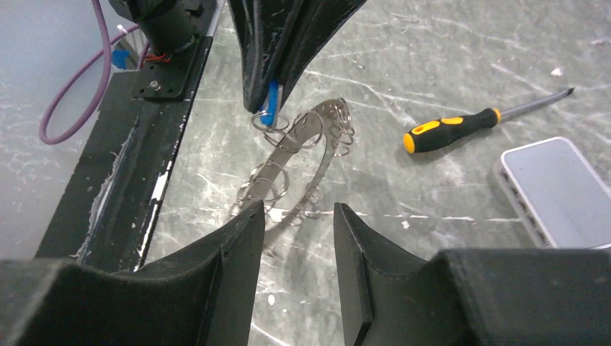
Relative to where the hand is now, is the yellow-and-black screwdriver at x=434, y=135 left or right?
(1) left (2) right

2

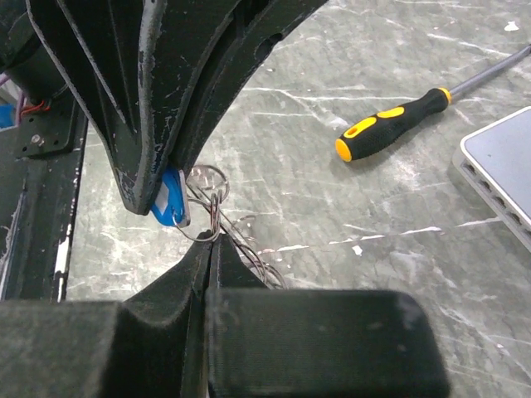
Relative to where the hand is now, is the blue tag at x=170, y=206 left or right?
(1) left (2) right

1

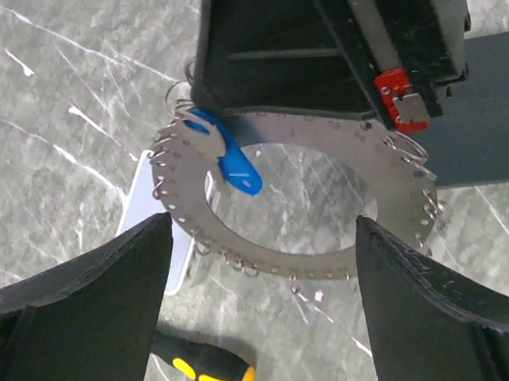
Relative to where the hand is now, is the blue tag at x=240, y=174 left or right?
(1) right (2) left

2

